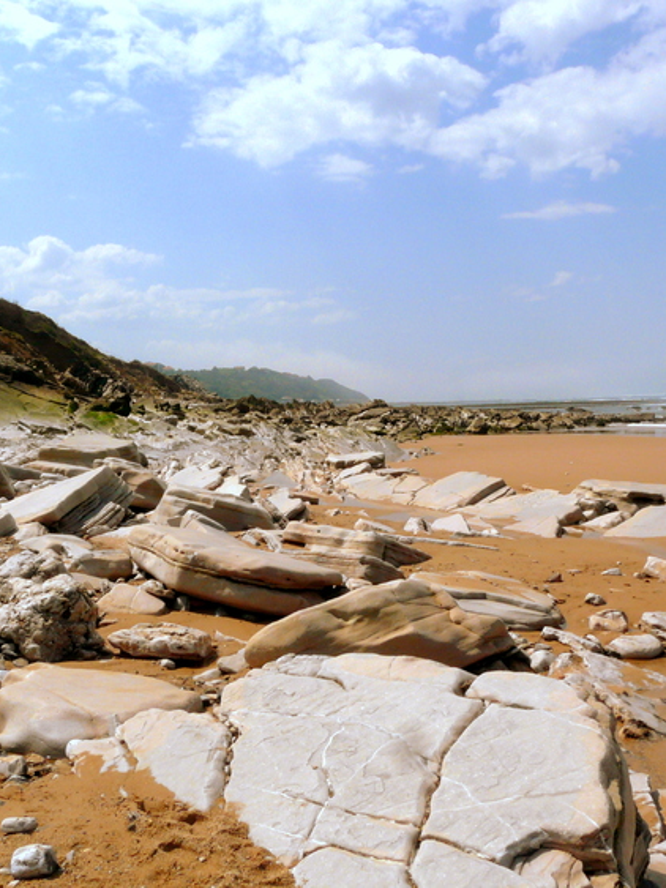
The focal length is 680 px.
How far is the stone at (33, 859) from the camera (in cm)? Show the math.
Endpoints: (9, 865), (58, 865)
True size ≈ 16.0 cm
Size in the image = 58 - 9 = 49 px
Distance from the camera = focal length * true size / size in the image = 680 * 16.0 / 49 = 222.0 cm
